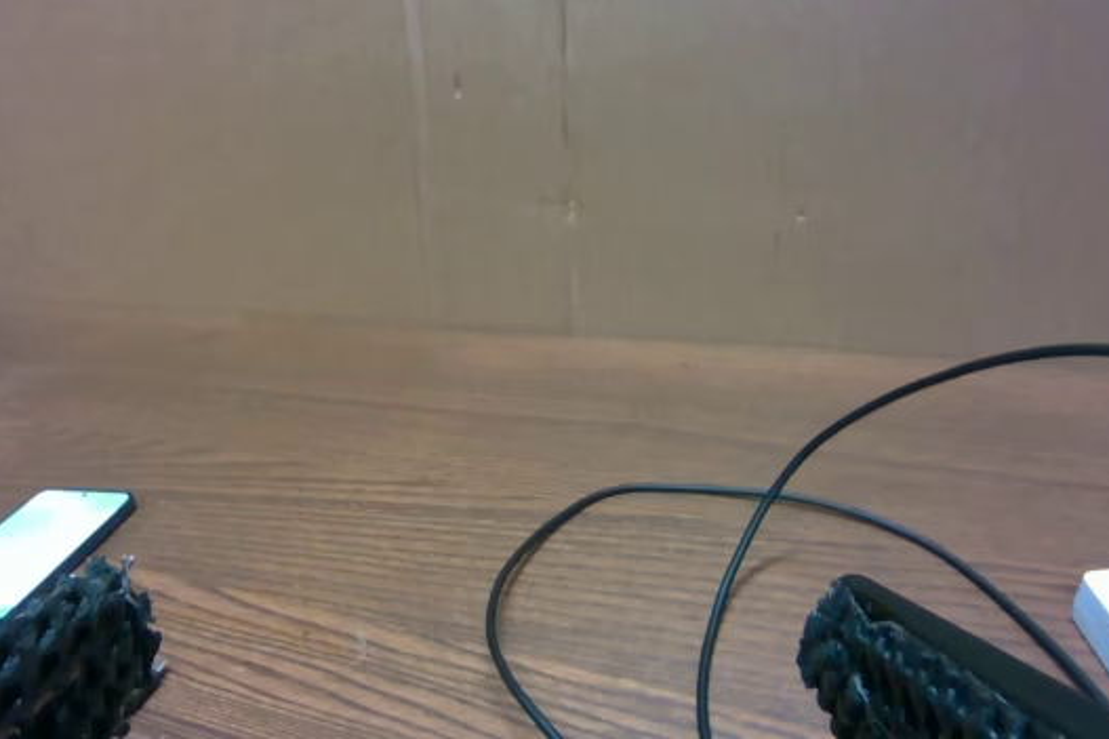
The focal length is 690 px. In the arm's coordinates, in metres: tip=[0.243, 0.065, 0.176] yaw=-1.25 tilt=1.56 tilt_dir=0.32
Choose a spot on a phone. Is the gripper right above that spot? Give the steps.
Phone: at (49, 535)
Going straight down, the gripper lands: below the image
Offset right in the image ≈ -0.287 m
Offset up in the image ≈ 0.253 m
Image right, in the arm's axes = (cos(yaw), sin(yaw)) = (cos(-1.25), sin(-1.25)) = (0.315, -0.949)
Image up, in the arm's axes = (-sin(yaw), cos(yaw)) = (0.949, 0.315)
Move = offset right × image right + offset up × image up = -0.287 × (0.315, -0.949) + 0.253 × (0.949, 0.315) = (0.150, 0.352) m
New position = tip + move = (0.243, 0.065) + (0.150, 0.352) = (0.393, 0.417) m
Length of the move = √(0.150² + 0.352²) = 0.383 m
Lined up (within 0.02 m)? 0.383 ≥ 0.02, so no
